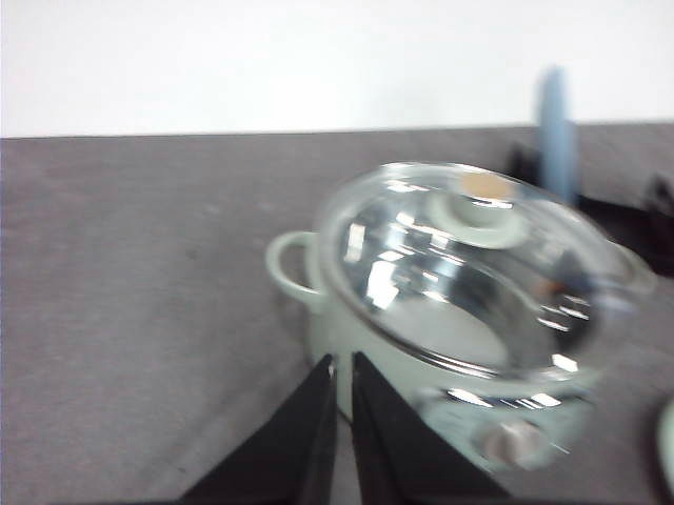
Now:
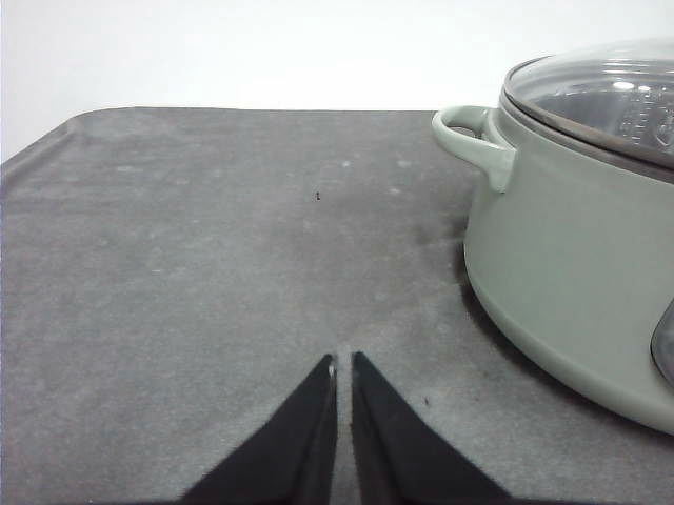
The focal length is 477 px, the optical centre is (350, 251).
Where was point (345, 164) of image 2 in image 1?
[213, 211]
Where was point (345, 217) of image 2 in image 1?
[217, 278]
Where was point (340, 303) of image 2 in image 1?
[215, 374]
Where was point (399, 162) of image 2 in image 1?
[262, 206]
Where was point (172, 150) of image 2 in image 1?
[42, 202]
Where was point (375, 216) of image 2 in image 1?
[242, 275]
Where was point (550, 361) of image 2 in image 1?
hidden
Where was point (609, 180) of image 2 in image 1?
[370, 340]
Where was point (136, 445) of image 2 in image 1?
out of view
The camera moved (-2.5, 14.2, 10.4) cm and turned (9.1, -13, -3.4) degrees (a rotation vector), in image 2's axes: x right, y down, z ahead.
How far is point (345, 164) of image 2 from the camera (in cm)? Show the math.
In image 1: (213, 211)
Lens distortion: small
Corrected for the turn = (213, 211) rotated by (-9.1, 13, 3.4) degrees = (325, 283)
Shift in y = 283 − 164 = 119 px
Pixels from centre = 283 − 251 = 32 px
Depth = (focal length × move down − pixels from centre × move ahead) / shift = (477 × 14.2 − 32 × 10.4) / 119 = (6773.4 − 332.8) / 119 = 6440.6 / 119 = 54.1 cm
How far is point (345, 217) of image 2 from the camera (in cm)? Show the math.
In image 1: (217, 278)
Lens distortion: small
Corrected for the turn = (217, 278) rotated by (-9.1, 13, 3.4) degrees = (324, 348)
Shift in y = 348 − 217 = 131 px
Pixels from centre = 348 − 251 = 97 px
Depth = (focal length × move down − pixels from centre × move ahead) / shift = (477 × 14.2 − 97 × 10.4) / 131 = (6773.4 − 1008.8) / 131 = 5764.6 / 131 = 44.0 cm
